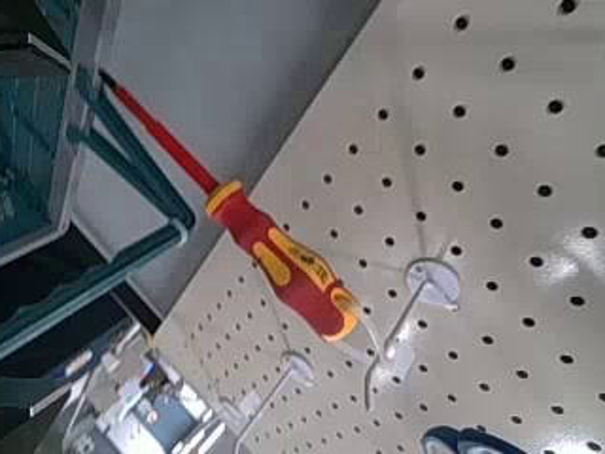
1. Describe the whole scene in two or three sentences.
A red and yellow screwdriver hangs in front of a pale pegboard full of dark holes, with white hooks fixed to the board. Teal bars that look like part of a gripper reach in from the left. A cluttered area is visible in the background at the lower left, and part of a dark blue object shows at the bottom edge.
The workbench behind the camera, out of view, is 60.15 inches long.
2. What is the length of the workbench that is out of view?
The workbench is 60.15 inches long.
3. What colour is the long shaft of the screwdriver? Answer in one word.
Red
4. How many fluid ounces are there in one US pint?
There are 16 US fluid ounces in one US pint.
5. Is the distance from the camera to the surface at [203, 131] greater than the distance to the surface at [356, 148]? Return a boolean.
True
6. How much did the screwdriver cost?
I can't tell the screwdriver's price from the photo.
